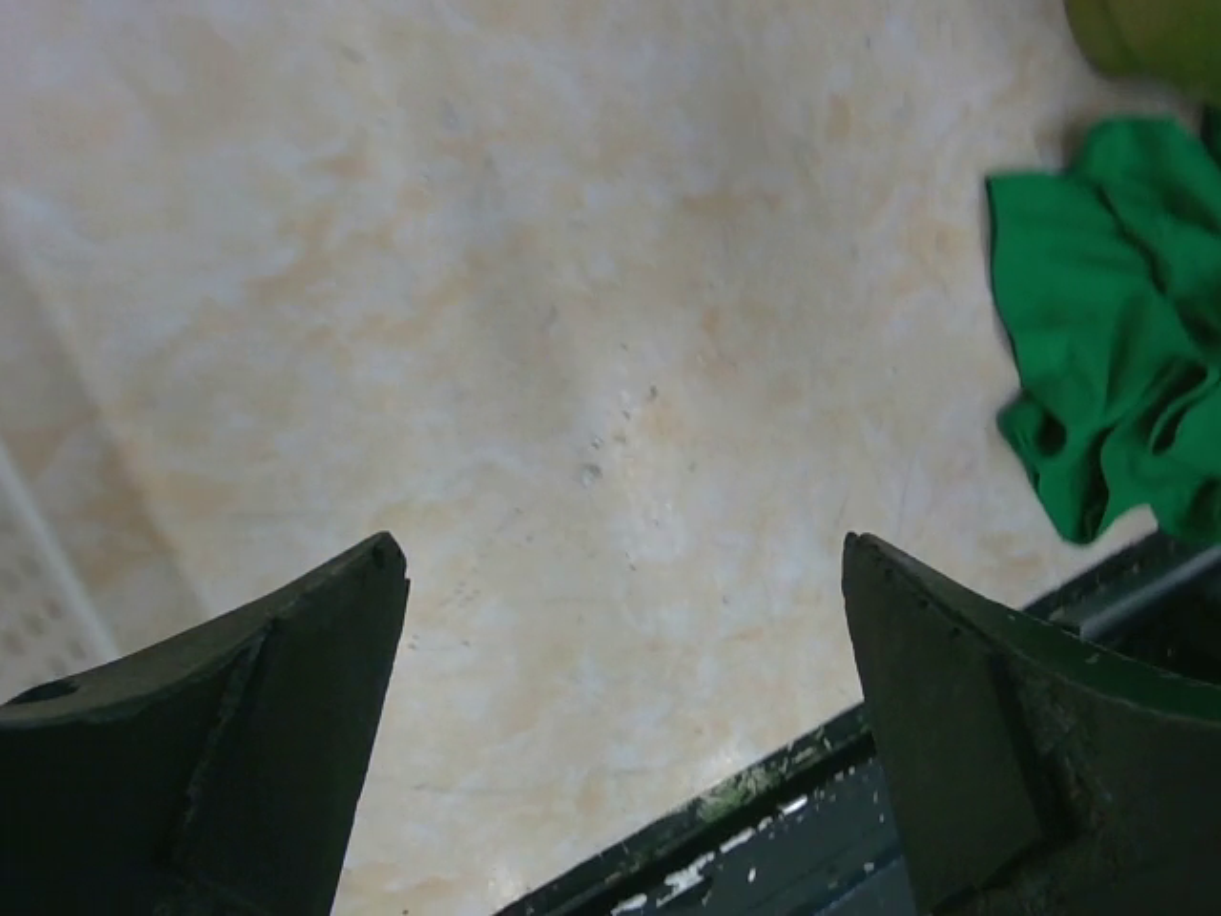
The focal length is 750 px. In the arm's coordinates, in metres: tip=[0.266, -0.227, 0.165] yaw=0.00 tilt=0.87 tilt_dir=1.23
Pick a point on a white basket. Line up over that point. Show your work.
White basket: at (52, 634)
Going straight down, the gripper lands at: (486, 485)
Gap right in the image ~ -0.145 m
Gap up in the image ~ -0.043 m
Image right, in the arm's axes = (cos(yaw), sin(yaw)) = (cos(0.00), sin(0.00)) = (1.000, 0.000)
Image up, in the arm's axes = (-sin(yaw), cos(yaw)) = (0.000, 1.000)
Move = gap right * image right + gap up * image up = -0.145 * (1.000, 0.000) + (-0.043) * (0.000, 1.000) = (-0.145, -0.043) m
New position = tip + move = (0.266, -0.227) + (-0.145, -0.043) = (0.121, -0.270) m
Distance to move = sqrt((-0.145)**2 + (-0.043)**2) = 0.151 m
Lined up before the move (within 0.02 m)? 0.151 >= 0.02, so no
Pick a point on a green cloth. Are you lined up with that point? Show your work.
Green cloth: at (1103, 247)
Going straight down, the gripper lands at: (486, 485)
Gap right in the image ~ 0.327 m
Gap up in the image ~ 0.113 m
Image right, in the arm's axes = (cos(yaw), sin(yaw)) = (cos(0.00), sin(0.00)) = (1.000, 0.000)
Image up, in the arm's axes = (-sin(yaw), cos(yaw)) = (0.000, 1.000)
Move = gap right * image right + gap up * image up = 0.327 * (1.000, 0.000) + 0.113 * (0.000, 1.000) = (0.327, 0.113) m
New position = tip + move = (0.266, -0.227) + (0.327, 0.113) = (0.593, -0.114) m
Distance to move = sqrt(0.327**2 + 0.113**2) = 0.346 m
Lined up (within 0.02 m)? 0.346 >= 0.02, so no
